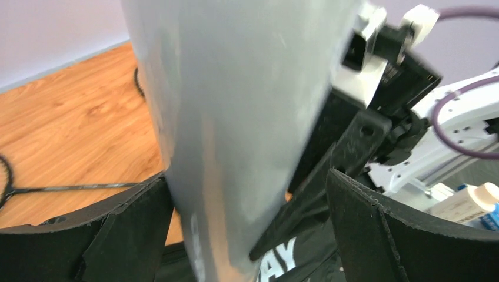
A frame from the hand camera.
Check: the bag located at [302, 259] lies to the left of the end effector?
No.
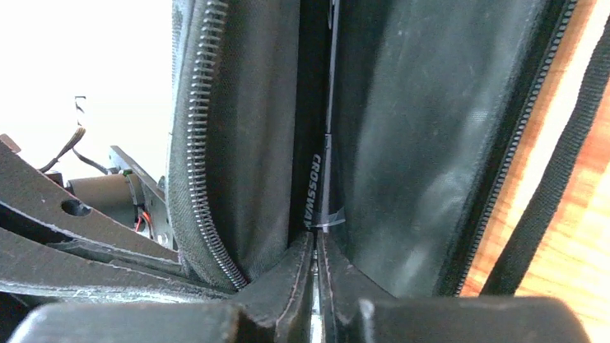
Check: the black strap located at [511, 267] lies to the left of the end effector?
No.
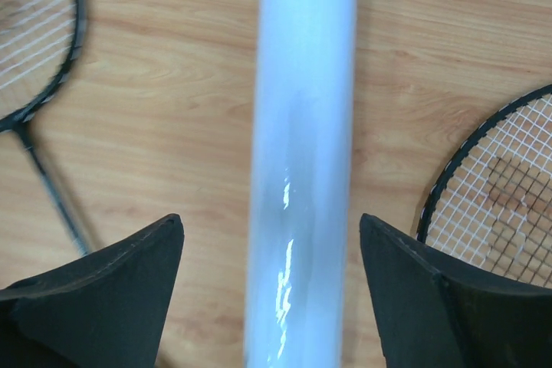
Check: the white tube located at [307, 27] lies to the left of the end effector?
No.
